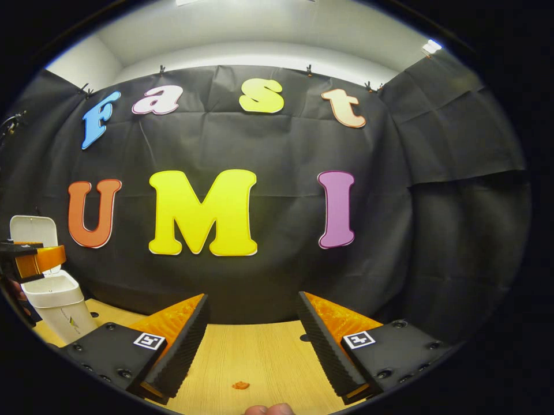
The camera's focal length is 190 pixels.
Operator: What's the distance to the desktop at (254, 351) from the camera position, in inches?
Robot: Maybe 16.7 inches.
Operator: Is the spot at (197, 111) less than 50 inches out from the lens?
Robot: yes
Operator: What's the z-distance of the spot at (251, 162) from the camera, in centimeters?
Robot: The spot at (251, 162) sits about 61.0 centimeters away.
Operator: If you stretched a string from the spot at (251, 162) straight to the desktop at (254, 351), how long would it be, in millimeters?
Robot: ~729 millimeters
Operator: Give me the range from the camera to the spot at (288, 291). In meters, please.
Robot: 0.605 meters or so.
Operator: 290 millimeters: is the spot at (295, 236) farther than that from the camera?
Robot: yes
